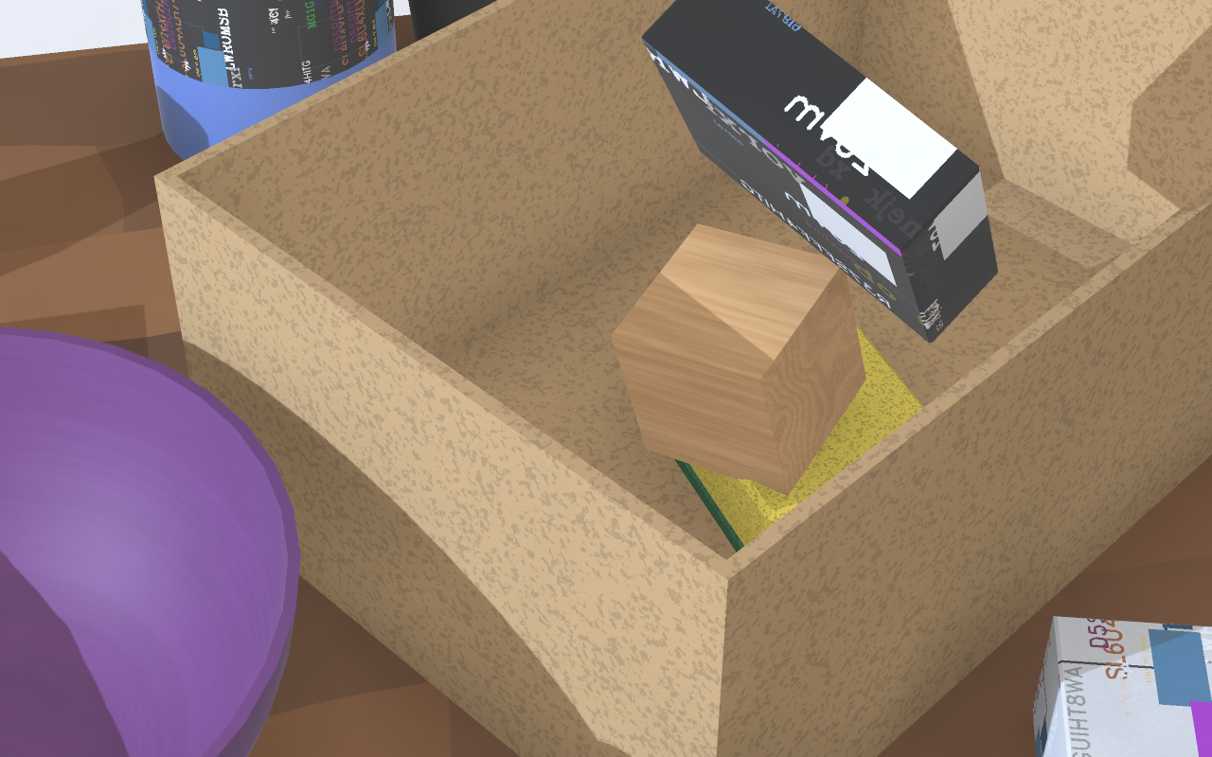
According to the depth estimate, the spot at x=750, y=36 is 499 millimeters from the camera.
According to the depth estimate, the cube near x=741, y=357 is 539 millimeters from the camera.
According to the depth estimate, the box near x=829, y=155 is 485 millimeters from the camera.
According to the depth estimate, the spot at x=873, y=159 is 482 millimeters from the camera.
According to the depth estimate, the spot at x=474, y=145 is 612 millimeters from the camera.
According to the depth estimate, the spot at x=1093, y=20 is 665 millimeters from the camera.
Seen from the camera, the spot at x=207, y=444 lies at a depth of 536 millimeters.
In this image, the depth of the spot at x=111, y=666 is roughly 553 millimeters.
